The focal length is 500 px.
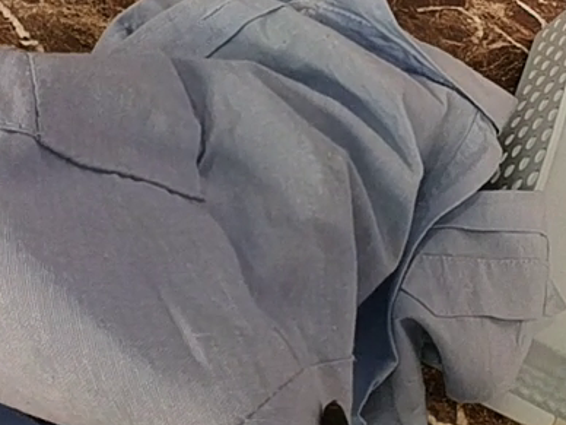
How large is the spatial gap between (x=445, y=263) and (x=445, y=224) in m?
0.019

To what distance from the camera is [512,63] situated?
1.109 ft

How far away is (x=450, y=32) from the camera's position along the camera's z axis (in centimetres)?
32.9

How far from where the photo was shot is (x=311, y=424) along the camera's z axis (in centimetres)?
8.6

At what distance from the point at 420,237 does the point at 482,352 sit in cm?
5.9

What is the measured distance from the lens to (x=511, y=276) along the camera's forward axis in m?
0.214

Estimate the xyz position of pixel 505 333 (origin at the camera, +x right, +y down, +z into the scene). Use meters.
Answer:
(0.099, 0.056, 0.205)

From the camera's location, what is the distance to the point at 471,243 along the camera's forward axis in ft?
0.717

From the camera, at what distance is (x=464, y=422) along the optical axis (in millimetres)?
289

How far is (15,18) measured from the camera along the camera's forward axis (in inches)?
10.42

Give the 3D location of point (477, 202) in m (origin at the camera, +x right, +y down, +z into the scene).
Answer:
(0.093, -0.004, 0.226)

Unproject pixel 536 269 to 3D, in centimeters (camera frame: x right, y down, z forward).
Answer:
(12.0, 2.9, 21.7)

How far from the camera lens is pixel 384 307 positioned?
0.212m

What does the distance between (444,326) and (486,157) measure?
8.8 cm

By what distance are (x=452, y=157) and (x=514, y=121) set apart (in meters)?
0.106

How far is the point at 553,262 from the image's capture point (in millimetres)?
320
